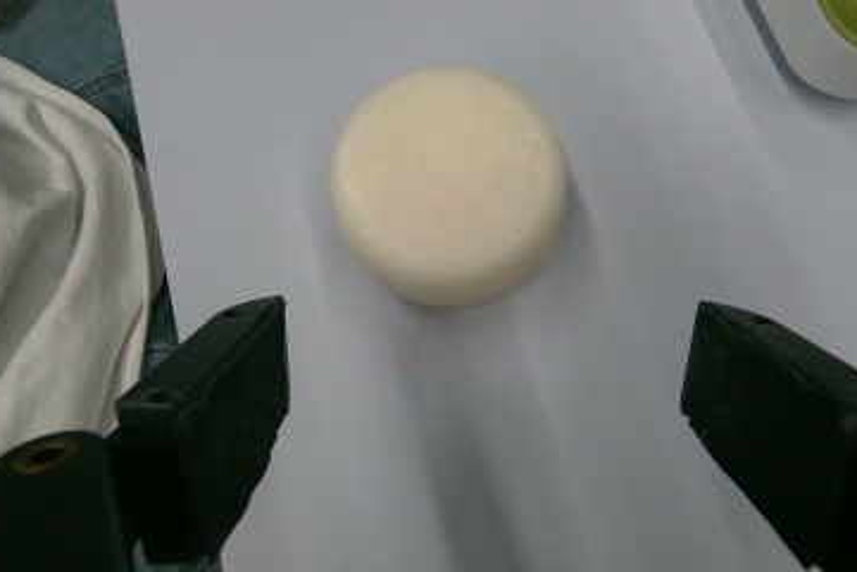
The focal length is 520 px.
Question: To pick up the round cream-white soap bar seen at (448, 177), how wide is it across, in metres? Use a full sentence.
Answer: The estimated width of the round cream-white soap bar seen at (448, 177) is 0.061 metres.

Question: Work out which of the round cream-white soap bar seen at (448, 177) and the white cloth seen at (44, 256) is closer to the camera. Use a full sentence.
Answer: Measured from the camera, the closer of the round cream-white soap bar seen at (448, 177) and the white cloth seen at (44, 256) is the round cream-white soap bar.

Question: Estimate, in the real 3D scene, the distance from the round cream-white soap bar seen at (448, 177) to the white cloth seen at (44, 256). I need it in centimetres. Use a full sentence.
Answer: The real-world distance between the round cream-white soap bar seen at (448, 177) and the white cloth seen at (44, 256) is approximately 23.2 centimetres.

